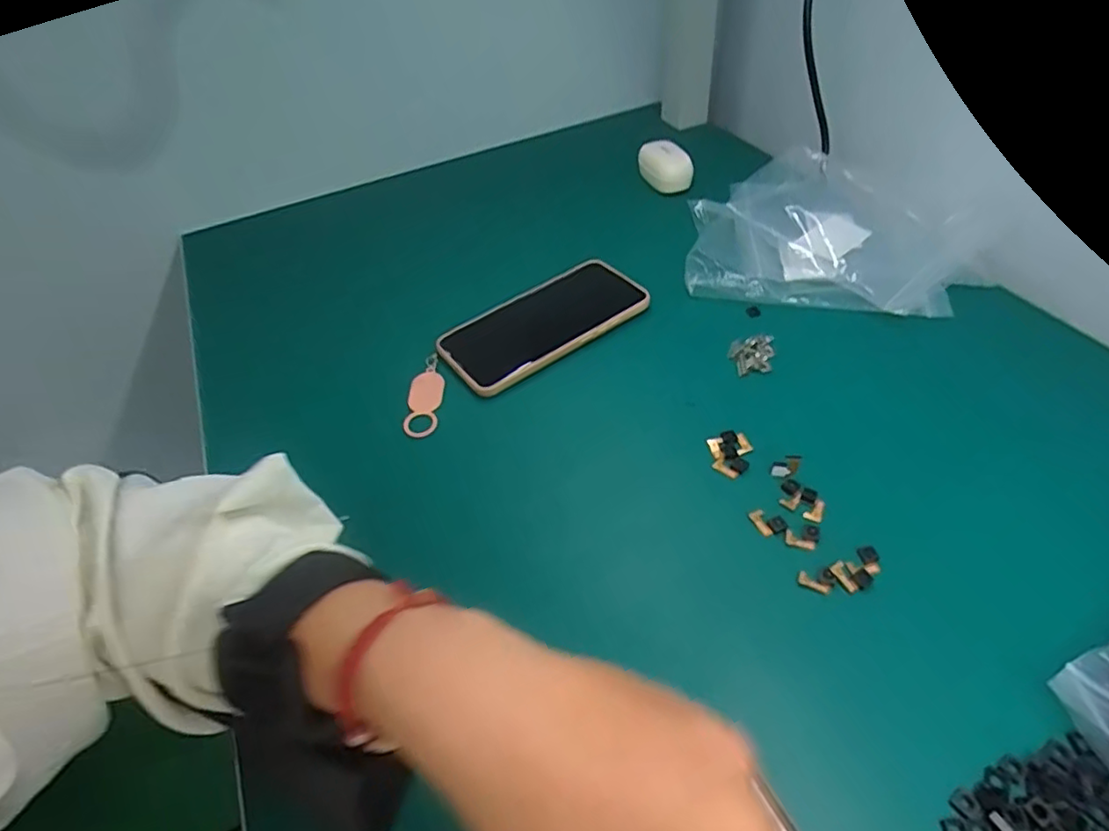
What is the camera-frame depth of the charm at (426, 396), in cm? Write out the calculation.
Opposite edges: (434, 353), (417, 439)
True size across the line of sight ~ 6.4 cm
Size in the image = sqrt((434 - 417)**2 + (439 - 353)**2) = 88 px
Focal length ~ 620 px
Depth = focal length * true size / size in the image = 620 * 6.4 / 88 = 45.1 cm
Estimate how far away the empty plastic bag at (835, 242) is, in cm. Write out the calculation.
Opposite edges: (689, 205), (987, 231)
True size across the line of sight ~ 25.3 cm
Size in the image = sqrt((987 - 689)**2 + (231 - 205)**2) = 299 px
Depth = focal length * true size / size in the image = 620 * 25.3 / 299 = 52.5 cm
